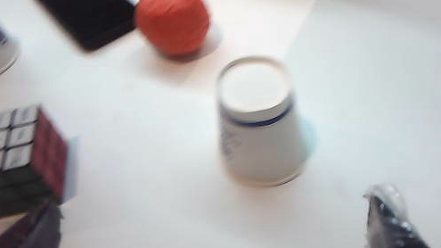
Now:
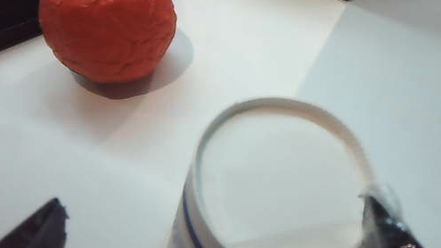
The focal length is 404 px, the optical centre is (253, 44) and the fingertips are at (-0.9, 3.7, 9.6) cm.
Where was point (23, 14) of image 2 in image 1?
[118, 21]
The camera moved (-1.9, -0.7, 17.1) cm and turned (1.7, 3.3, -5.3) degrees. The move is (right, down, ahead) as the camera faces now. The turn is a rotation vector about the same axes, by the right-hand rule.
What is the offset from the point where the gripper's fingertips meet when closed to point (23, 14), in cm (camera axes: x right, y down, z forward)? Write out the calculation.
Same point in image 1: (118, 21)
Lens distortion: small
Without the rotation = (118, 21) rotated by (-1.7, -3.3, 5.3) degrees = (94, 19)
Shift in x = 94 − 23 = 71 px
Pixels from centre = 94 − 253 = -159 px
Depth = (focal length × move right − pixels from centre × move ahead) / shift = (404 × (-1.9) − (-159) × 17.1) / 71 = (-767.6 − (-2718.9)) / 71 = 1951.3 / 71 = 27.5 cm
Right of the camera ≈ -15.5 cm
Down from the camera ≈ -2.0 cm
Offset = (right, down, depth) − fingertips = (-15.5, -2.0, 27.5) − (-0.9, 3.7, 9.6) = (-14.6, -5.7, 17.9) cm
Would closing now pinch that exact spot? no
